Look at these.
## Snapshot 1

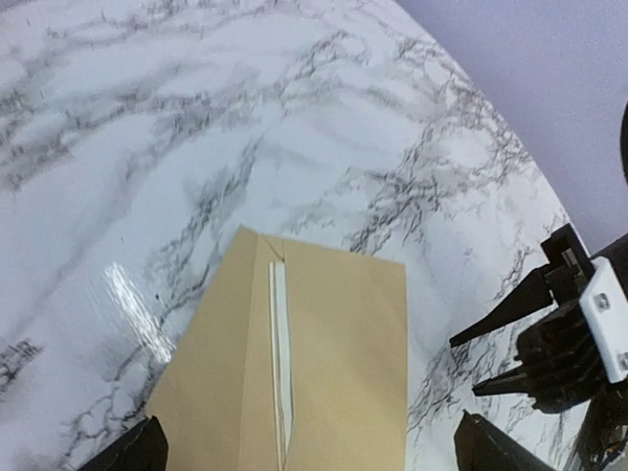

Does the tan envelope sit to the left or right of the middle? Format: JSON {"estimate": "left"}
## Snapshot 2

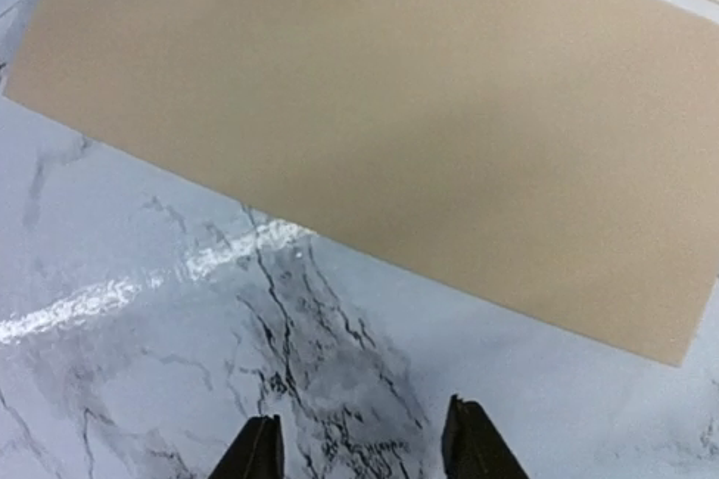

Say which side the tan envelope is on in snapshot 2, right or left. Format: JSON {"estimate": "right"}
